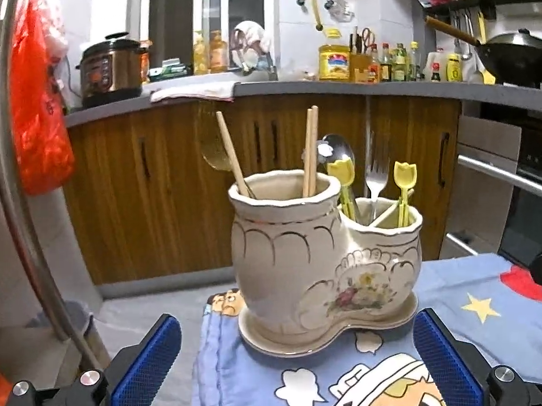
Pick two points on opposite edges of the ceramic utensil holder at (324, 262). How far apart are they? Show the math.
Actual size: about 14.6 cm
Edge pixels: (323, 174), (333, 340)
Apparent size = sqrt((333 - 323)^2 + (340 - 174)^2) = 166 px
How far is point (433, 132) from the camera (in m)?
0.727
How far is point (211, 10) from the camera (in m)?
1.243
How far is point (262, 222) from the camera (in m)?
0.192
